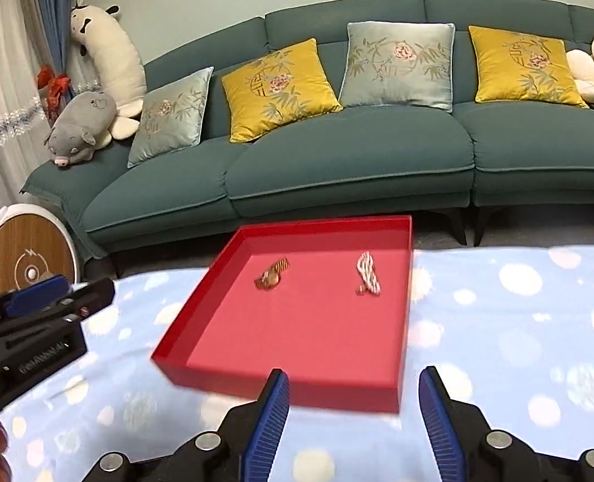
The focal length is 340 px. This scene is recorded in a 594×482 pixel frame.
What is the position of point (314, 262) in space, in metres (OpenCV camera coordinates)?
(0.023, 0.028, 0.455)

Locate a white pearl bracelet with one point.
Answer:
(367, 274)

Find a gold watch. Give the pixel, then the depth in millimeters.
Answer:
(272, 274), 439 millimeters

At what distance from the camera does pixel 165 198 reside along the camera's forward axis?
1077 mm

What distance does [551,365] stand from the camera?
0.228 meters

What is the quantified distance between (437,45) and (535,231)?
76.2cm

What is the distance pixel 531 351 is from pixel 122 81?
2046 mm

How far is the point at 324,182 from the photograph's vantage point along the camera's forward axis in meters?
0.913

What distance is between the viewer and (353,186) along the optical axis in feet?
2.942

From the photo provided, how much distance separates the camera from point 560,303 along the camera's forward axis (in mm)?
280

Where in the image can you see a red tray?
(297, 378)

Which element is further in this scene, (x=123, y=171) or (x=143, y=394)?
(x=123, y=171)

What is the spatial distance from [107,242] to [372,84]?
117.7cm

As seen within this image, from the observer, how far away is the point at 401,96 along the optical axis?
110.7cm

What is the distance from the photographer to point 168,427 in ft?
0.945

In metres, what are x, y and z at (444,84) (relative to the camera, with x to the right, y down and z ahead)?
(0.494, -0.575, 1.050)

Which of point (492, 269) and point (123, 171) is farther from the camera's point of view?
point (123, 171)

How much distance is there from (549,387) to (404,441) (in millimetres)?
137

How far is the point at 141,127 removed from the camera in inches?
55.76

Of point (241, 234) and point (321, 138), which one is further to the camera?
point (321, 138)
